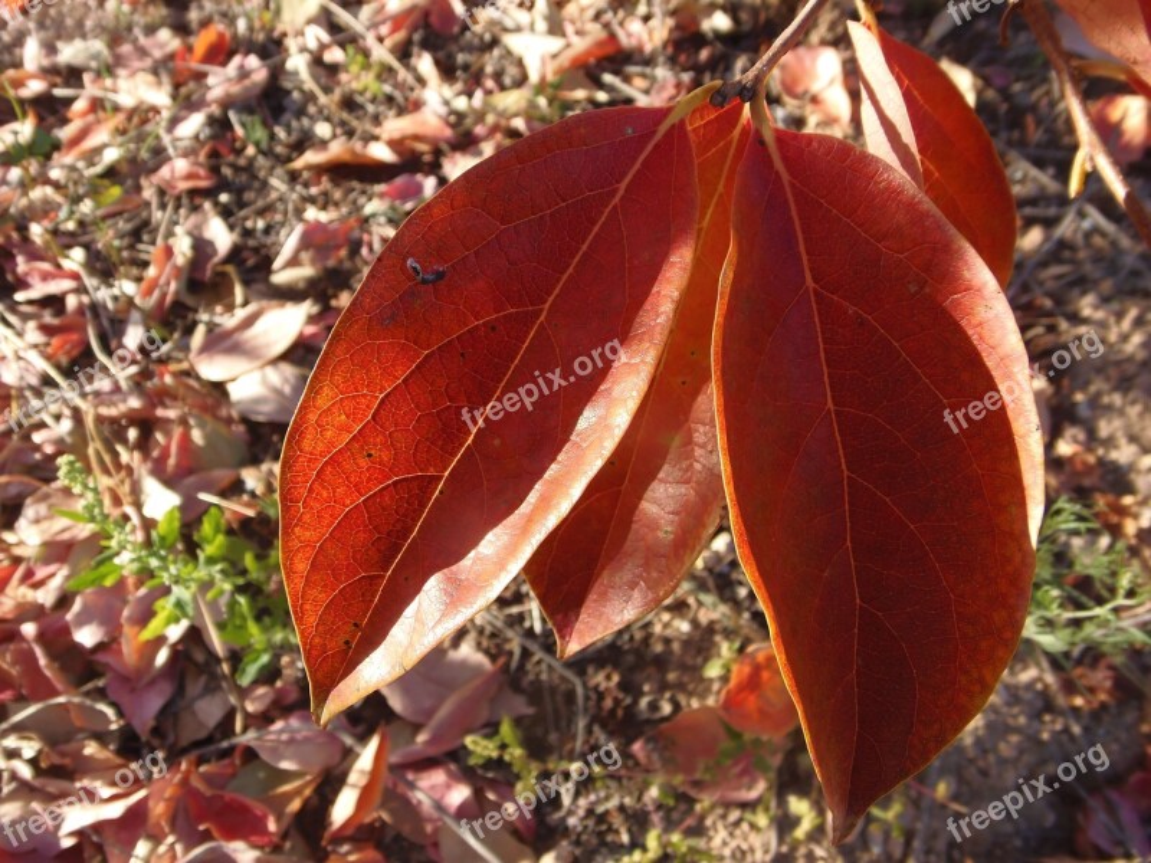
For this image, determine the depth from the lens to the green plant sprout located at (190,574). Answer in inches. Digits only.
12.7
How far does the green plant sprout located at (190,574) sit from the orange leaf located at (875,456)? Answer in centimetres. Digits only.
19.5
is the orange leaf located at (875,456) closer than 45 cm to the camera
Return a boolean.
True
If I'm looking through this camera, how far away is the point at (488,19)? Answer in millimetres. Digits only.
432
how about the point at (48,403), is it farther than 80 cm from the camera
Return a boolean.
False
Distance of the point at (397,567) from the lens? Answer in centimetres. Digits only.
20.1
